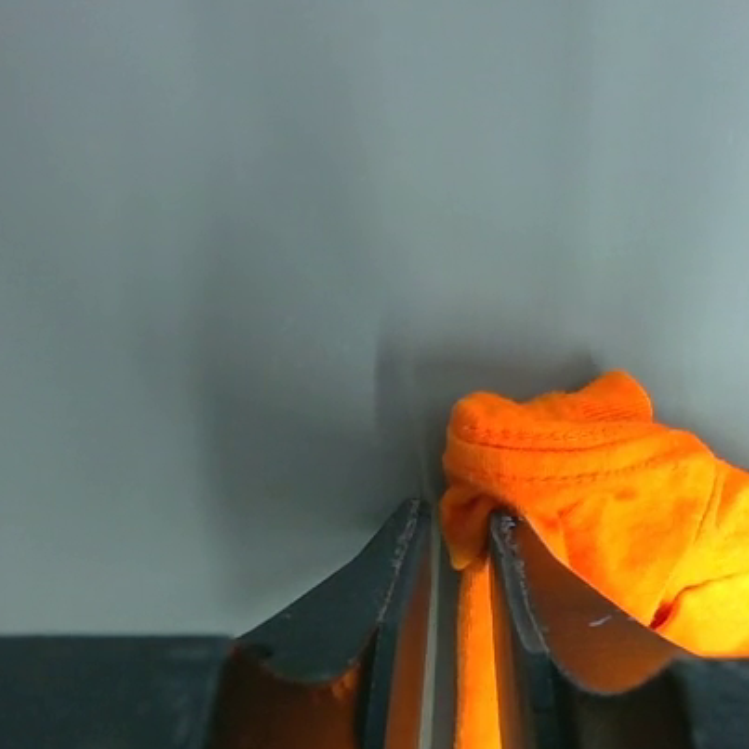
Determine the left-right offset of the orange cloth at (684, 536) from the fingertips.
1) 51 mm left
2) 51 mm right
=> 2
